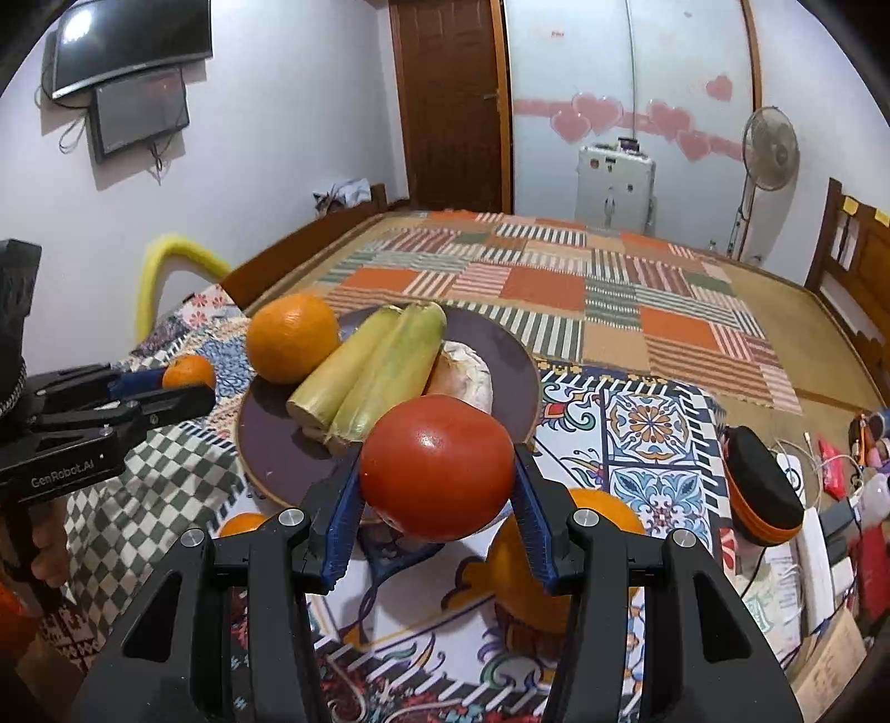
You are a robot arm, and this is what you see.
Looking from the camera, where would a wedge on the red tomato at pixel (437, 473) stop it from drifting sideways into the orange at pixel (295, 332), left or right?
left

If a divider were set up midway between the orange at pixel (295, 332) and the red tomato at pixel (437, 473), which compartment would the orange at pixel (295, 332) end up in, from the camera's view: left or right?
left

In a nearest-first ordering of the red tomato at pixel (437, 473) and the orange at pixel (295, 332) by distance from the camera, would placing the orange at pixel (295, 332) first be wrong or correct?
wrong

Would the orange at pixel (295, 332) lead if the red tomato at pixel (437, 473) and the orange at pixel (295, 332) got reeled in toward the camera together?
no

